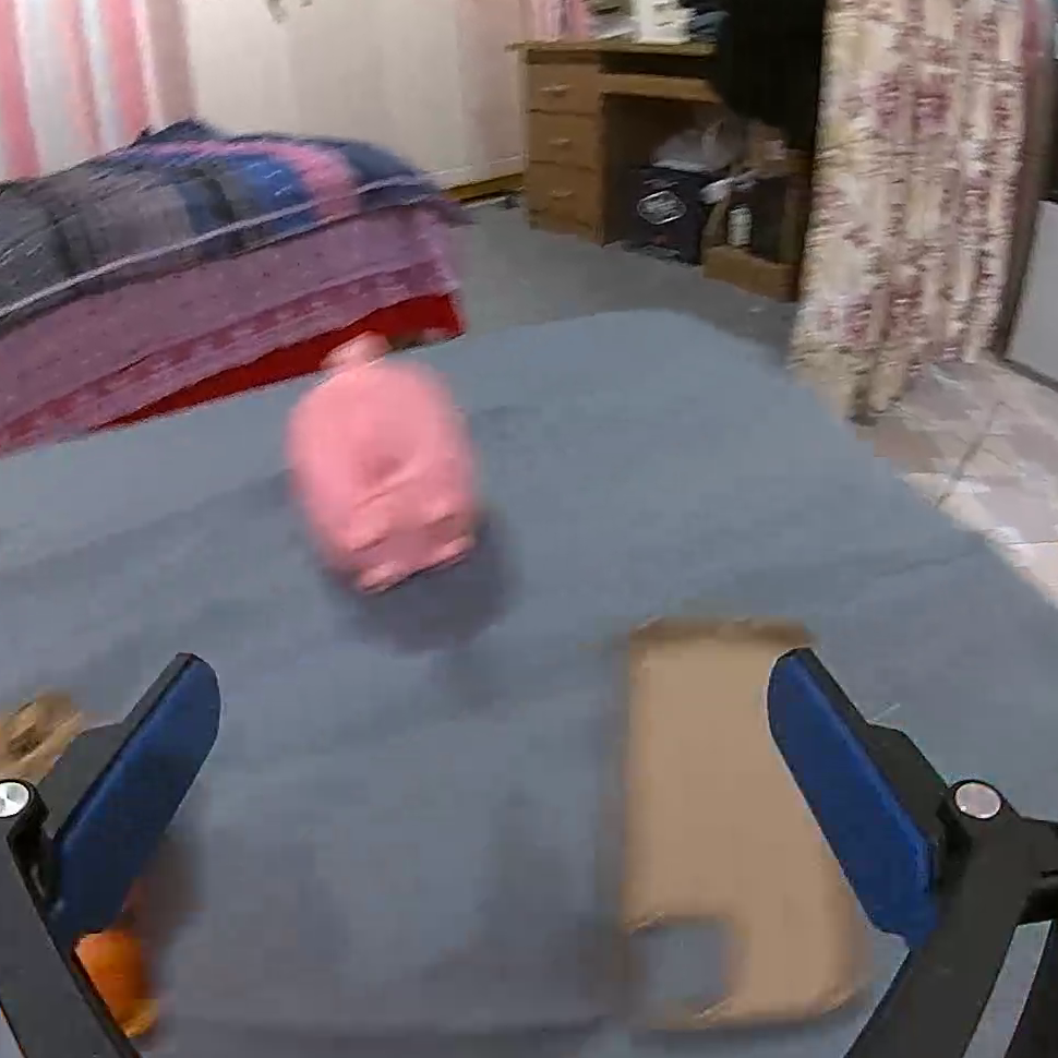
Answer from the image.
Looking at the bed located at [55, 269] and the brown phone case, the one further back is the bed.
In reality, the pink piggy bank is 7.8 centimeters wide.
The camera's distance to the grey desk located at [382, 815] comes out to 19.7 centimeters.
